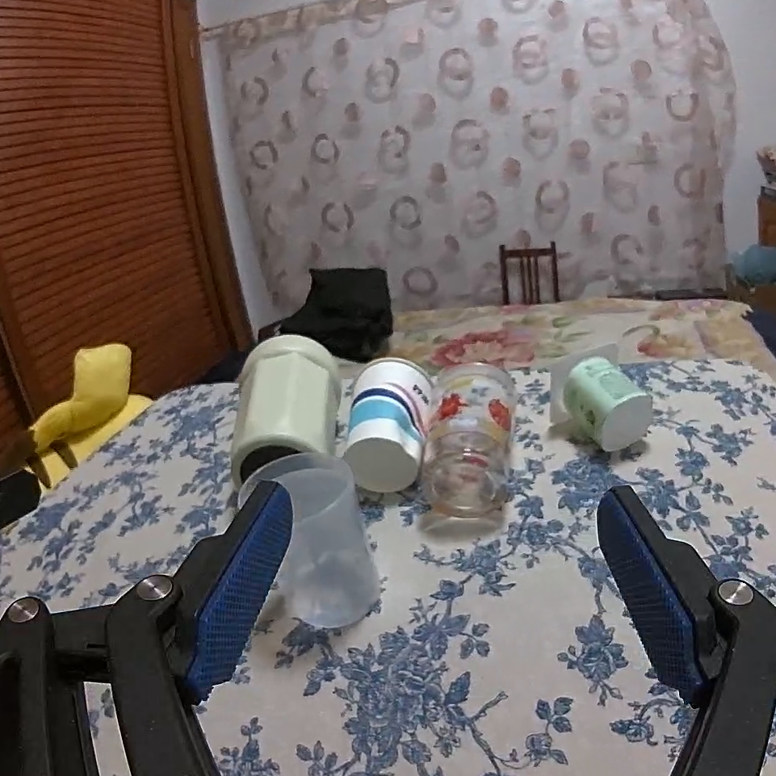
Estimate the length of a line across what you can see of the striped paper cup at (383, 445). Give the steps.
Real size ≈ 10.4 cm
Edge pixels: (376, 494), (397, 359)
Apparent size = √((397 - 376)² + (494 - 359)²) = 137 px
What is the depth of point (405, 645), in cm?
21.9
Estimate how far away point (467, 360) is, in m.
1.23
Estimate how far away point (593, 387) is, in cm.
34.5
